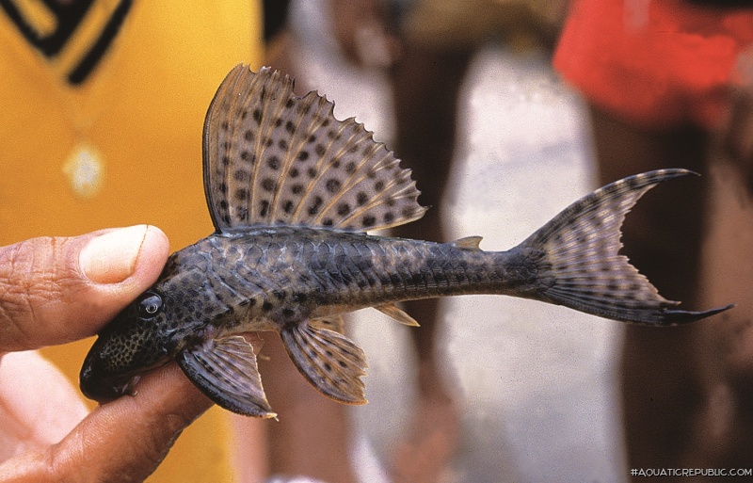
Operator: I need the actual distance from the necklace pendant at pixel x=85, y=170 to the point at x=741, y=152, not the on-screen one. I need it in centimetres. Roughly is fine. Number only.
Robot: 27
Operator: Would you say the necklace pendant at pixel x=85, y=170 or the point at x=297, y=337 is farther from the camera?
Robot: necklace pendant at pixel x=85, y=170
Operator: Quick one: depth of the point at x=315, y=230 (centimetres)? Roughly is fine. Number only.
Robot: 33
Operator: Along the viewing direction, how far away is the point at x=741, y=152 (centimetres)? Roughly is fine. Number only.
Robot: 44
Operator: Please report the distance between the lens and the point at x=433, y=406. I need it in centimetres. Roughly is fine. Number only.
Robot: 49
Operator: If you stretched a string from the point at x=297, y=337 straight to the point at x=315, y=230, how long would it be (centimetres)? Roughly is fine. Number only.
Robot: 3
